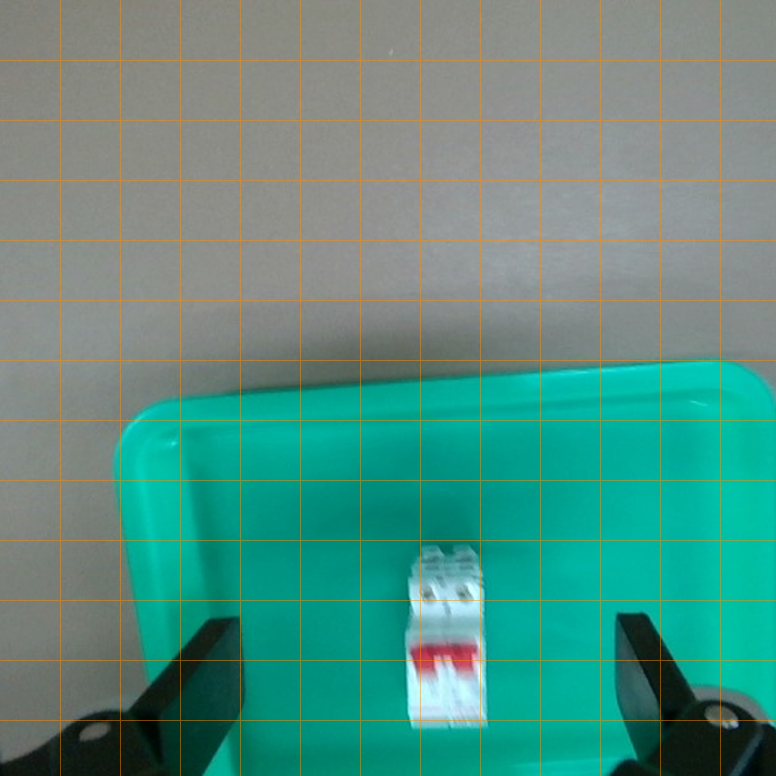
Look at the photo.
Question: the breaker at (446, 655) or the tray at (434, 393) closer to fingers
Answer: breaker

